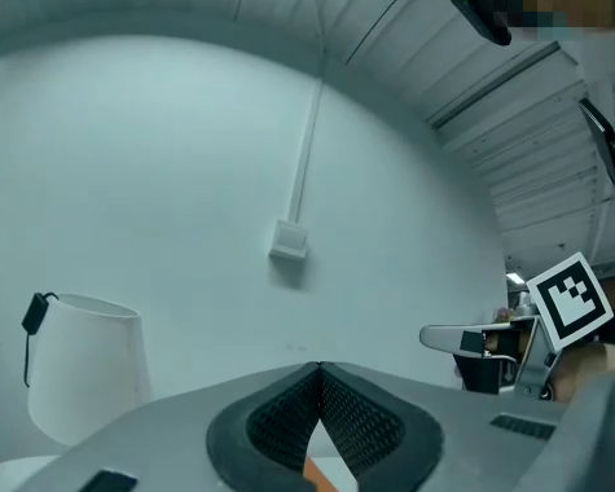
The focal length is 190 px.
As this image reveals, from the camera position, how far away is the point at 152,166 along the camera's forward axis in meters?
0.440

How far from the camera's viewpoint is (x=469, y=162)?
1453mm

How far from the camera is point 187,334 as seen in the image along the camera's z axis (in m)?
0.374

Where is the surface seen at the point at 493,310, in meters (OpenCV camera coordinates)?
(1.308, 0.418, 0.990)

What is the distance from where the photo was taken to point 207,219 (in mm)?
465

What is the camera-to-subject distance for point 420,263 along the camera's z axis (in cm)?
72.9

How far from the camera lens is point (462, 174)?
125.9 cm

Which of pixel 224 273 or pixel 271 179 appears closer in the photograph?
pixel 224 273

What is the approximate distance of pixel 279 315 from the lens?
1.527ft

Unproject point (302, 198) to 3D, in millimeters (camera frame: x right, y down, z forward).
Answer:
(-16, -143, 586)

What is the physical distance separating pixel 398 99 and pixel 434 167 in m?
0.572

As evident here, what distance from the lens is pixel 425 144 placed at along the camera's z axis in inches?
42.20

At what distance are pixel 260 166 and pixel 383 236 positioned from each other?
47.5 cm

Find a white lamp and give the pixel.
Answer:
(89, 364)

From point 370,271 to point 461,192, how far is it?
1113 mm

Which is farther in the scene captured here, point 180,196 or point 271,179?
point 271,179

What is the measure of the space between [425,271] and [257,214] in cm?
68.9

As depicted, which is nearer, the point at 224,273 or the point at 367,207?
the point at 224,273
